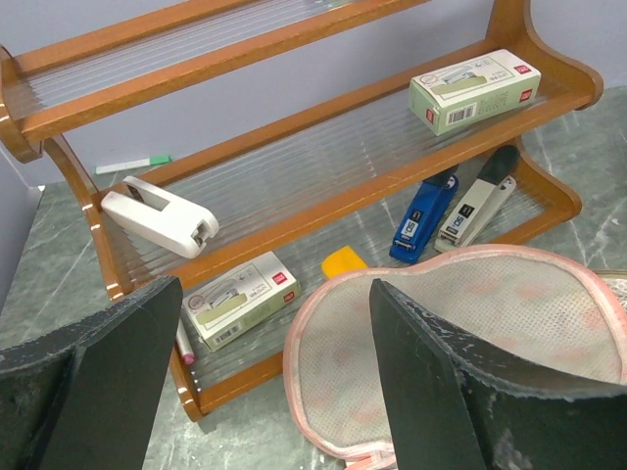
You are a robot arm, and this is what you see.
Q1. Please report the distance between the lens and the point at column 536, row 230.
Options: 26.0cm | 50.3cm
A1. 50.3cm

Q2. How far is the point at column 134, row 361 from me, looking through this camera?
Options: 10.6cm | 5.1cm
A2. 10.6cm

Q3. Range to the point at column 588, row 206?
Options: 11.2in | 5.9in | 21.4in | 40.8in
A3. 21.4in

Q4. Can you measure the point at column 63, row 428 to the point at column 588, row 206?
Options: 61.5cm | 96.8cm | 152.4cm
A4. 61.5cm

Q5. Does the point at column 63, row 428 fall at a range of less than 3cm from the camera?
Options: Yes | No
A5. No

